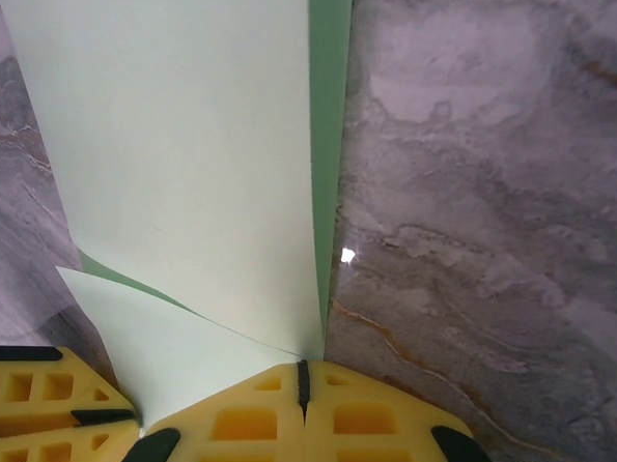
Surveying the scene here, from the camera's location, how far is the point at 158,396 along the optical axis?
0.15 m

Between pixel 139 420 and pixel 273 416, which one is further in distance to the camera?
pixel 139 420

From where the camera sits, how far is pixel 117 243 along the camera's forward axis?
0.408 ft

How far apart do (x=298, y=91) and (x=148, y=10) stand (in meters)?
0.04

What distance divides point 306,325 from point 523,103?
6.0 cm

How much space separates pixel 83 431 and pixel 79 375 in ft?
0.07

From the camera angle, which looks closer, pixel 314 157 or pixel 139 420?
pixel 314 157

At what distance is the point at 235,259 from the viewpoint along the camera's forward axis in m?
0.10

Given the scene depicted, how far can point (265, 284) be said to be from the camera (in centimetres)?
9.2

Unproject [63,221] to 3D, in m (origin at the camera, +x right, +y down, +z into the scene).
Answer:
(-0.087, -0.004, 0.141)

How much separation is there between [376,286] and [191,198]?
4.9 centimetres

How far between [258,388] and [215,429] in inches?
0.48

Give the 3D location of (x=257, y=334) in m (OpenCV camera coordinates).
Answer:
(-0.013, 0.026, 0.100)

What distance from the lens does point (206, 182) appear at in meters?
0.09

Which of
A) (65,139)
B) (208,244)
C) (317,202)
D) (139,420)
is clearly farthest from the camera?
(139,420)

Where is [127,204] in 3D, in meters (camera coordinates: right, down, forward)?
(-0.051, -0.008, 0.113)

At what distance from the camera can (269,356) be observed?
0.10 meters

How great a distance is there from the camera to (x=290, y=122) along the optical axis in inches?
2.88

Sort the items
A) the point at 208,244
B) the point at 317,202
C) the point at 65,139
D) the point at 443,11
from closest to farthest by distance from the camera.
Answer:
the point at 443,11 < the point at 317,202 < the point at 208,244 < the point at 65,139

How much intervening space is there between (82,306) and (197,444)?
12.5 centimetres

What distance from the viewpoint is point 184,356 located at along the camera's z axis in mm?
126

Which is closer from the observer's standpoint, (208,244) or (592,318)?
(592,318)

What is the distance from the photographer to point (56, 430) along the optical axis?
14.1cm
